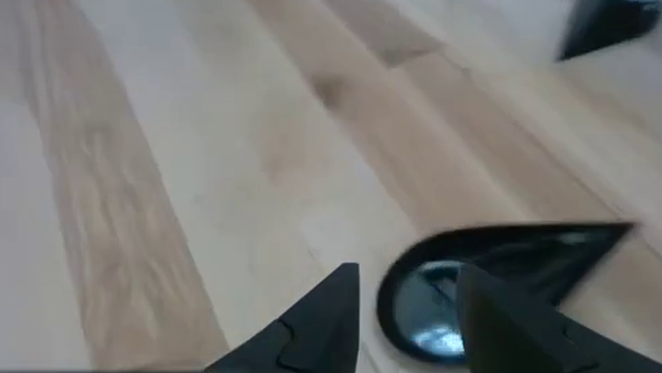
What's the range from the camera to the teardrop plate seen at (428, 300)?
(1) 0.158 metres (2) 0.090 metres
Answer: 1
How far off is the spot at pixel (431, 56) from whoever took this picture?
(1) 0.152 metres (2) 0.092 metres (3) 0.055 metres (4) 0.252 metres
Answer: 4
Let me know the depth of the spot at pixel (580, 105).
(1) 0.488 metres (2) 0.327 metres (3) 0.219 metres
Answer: 3
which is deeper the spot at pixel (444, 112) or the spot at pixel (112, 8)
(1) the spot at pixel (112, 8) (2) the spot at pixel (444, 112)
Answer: 1
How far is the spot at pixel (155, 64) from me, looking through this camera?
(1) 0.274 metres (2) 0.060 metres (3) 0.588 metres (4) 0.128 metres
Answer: 1
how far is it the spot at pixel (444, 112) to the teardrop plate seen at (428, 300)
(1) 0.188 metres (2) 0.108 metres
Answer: 2
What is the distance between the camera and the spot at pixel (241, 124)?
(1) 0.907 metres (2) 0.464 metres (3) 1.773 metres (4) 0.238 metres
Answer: 4
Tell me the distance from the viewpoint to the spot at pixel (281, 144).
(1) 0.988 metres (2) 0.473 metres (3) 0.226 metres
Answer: 3
